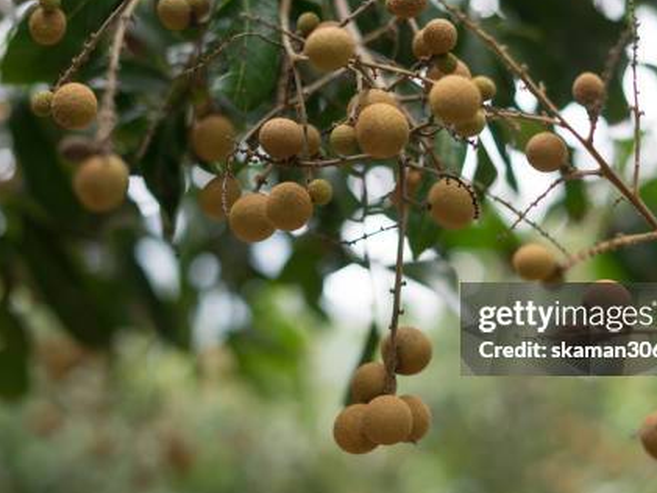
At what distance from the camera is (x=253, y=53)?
0.60m

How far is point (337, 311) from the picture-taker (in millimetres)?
1851

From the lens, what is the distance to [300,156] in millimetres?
529

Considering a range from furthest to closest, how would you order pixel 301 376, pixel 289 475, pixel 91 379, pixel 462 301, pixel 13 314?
pixel 289 475 > pixel 91 379 > pixel 301 376 > pixel 13 314 > pixel 462 301

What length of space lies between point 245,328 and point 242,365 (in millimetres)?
98

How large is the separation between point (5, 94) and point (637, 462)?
2128 millimetres

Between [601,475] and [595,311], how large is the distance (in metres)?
2.48

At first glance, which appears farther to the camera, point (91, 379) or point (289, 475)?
point (289, 475)

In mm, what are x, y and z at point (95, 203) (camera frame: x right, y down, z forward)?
(-97, -18, 438)

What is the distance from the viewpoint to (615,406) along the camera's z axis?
10.1 ft

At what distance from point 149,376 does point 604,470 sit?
125 centimetres

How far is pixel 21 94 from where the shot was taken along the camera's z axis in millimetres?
1101

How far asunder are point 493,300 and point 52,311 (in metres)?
0.92

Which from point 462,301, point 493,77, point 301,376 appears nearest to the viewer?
point 462,301

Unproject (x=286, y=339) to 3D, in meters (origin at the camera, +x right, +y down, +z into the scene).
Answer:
(-0.07, 0.16, 1.84)

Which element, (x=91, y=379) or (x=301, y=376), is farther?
(x=91, y=379)

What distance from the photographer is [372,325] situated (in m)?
0.72

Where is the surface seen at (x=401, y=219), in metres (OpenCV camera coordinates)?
(0.04, -0.01, 0.53)

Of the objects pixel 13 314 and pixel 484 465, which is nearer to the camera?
pixel 13 314

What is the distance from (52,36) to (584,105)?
0.29 m

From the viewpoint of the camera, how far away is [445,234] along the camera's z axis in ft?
3.79

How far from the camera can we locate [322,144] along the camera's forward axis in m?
0.62

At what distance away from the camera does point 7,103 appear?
1252mm
